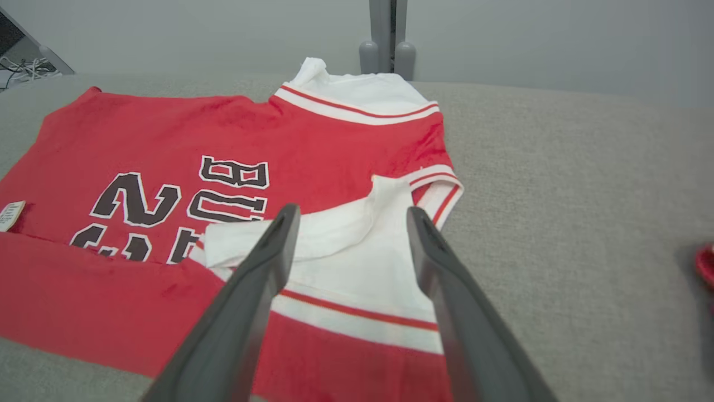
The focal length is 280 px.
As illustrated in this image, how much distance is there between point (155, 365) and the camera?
15.2 cm

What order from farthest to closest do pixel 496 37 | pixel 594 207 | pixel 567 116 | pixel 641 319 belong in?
pixel 496 37 → pixel 567 116 → pixel 594 207 → pixel 641 319

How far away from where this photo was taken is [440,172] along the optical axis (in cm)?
19.5

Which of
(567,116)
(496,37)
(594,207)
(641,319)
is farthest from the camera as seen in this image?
(496,37)

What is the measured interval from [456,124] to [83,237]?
0.32 meters

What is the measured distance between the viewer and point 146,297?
0.561ft

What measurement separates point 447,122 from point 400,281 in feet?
0.50

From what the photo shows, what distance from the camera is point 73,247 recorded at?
0.643 ft

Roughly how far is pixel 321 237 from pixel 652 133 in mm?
284

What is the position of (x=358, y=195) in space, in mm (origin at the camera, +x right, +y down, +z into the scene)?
(2, -3, 198)

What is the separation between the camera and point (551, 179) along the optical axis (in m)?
0.20

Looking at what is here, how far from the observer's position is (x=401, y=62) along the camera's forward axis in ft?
1.75

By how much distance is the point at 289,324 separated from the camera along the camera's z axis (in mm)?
157

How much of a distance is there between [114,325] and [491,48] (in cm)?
61.5

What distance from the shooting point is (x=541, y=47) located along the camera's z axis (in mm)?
457

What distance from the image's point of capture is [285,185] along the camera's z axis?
21.1cm

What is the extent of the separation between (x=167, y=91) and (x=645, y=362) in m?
0.48

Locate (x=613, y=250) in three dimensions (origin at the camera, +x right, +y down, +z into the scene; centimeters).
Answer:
(16.2, 3.3, 16.6)

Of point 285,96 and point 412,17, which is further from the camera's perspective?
point 412,17

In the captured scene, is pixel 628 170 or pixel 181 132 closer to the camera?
pixel 628 170

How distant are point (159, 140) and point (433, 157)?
24.6 centimetres

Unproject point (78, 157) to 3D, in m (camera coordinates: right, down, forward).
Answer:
(-0.268, -0.040, 0.253)
